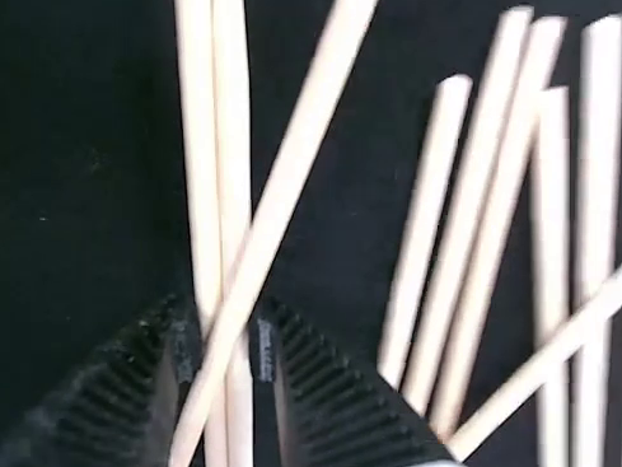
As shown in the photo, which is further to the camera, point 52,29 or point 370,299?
point 370,299

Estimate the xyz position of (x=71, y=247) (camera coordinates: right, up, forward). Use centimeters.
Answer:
(-5.8, -0.3, 13.7)

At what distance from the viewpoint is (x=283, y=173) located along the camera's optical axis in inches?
5.22

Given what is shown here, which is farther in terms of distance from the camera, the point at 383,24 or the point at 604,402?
the point at 604,402

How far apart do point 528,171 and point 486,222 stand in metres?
0.015

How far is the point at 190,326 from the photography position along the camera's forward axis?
0.390 ft

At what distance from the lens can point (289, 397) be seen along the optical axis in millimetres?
100

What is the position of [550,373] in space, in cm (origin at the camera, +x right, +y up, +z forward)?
(6.4, -3.8, 16.2)

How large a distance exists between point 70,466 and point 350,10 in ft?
0.337

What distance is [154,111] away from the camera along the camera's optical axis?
0.129 meters

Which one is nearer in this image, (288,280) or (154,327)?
(154,327)

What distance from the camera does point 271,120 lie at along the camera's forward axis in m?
0.132

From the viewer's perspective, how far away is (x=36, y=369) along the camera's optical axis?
0.478 feet

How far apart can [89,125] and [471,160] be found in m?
0.089

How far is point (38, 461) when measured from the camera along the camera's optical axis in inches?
3.13

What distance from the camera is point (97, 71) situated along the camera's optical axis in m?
0.125

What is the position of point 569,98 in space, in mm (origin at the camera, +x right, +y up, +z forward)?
(59, 31, 139)

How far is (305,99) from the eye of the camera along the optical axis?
0.429ft

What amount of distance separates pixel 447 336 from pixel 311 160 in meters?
0.061

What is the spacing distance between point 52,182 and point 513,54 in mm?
109

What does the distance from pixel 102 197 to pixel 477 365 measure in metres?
0.107
